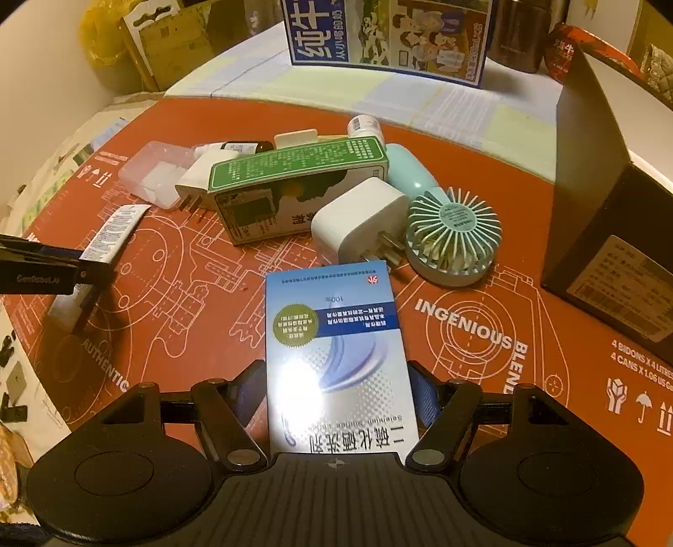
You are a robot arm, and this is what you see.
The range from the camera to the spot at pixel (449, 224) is 17.8 cm.
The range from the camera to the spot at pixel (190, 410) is 8.3 cm.
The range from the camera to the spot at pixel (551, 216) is 22.2 cm.
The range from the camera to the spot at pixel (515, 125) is 28.7 cm.
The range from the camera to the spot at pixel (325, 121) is 29.8 cm.
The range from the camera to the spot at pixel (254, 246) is 22.2 cm.
